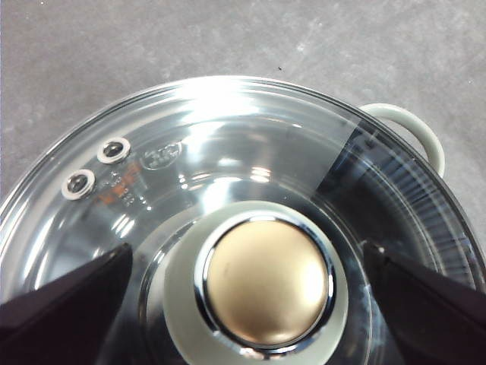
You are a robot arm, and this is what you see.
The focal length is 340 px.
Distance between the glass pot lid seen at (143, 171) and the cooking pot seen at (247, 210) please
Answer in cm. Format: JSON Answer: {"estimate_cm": 9.7}
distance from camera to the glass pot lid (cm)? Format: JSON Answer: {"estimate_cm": 19.9}
